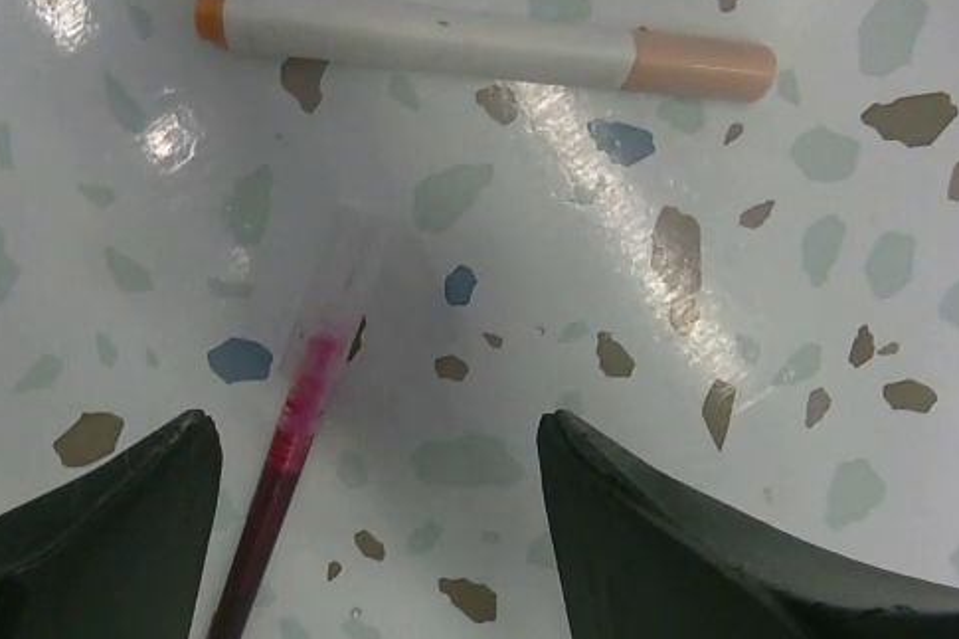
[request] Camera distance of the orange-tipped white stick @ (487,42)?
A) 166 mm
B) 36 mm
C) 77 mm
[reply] A)
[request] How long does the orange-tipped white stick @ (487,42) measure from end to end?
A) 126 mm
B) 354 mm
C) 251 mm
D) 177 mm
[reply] A)
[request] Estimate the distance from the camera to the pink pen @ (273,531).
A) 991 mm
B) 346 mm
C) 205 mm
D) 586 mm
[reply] C)
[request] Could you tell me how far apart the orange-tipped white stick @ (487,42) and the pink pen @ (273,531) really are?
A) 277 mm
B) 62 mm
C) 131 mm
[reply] C)
